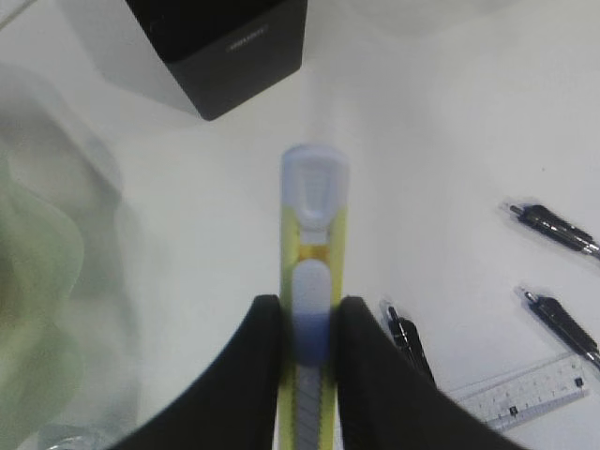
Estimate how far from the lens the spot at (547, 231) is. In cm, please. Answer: 29.8
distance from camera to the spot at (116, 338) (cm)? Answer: 29.0
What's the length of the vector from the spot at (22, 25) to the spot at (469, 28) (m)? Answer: 0.286
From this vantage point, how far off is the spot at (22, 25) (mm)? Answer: 293
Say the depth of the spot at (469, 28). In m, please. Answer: 0.304
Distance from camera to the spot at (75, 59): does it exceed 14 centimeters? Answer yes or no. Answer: yes
